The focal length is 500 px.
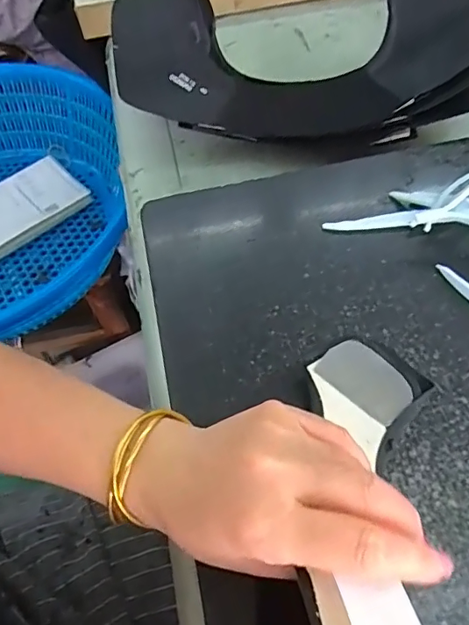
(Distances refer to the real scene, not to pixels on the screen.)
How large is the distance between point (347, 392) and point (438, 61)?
307 mm

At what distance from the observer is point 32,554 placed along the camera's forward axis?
35.7 centimetres

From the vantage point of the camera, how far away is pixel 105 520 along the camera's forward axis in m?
0.373

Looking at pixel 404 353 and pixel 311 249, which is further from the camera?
pixel 311 249

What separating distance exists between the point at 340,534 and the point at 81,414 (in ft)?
0.493

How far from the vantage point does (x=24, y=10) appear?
968 mm

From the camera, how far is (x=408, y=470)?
27.3 centimetres

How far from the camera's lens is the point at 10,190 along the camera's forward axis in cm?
84.3

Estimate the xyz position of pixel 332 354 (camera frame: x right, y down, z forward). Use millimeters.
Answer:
(59, 24, 295)

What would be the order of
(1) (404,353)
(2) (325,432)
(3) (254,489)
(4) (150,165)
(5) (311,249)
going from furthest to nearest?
(4) (150,165), (5) (311,249), (1) (404,353), (2) (325,432), (3) (254,489)

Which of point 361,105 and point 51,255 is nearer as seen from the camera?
point 361,105

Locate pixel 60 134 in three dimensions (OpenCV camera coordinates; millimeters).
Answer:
(-312, -319, 894)

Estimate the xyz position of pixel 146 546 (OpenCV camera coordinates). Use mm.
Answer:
(-61, 162, 354)

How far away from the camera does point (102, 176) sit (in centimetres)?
86.1

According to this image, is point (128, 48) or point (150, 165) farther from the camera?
point (150, 165)

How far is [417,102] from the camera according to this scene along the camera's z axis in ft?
1.362

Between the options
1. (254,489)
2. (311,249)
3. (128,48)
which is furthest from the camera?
(128,48)

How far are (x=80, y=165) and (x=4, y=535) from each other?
26.46 inches

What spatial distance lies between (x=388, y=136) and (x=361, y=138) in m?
0.024

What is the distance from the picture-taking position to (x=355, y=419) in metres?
0.275

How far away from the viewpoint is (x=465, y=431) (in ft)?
0.923

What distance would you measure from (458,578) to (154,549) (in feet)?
0.652

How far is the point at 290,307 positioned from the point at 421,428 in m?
0.110
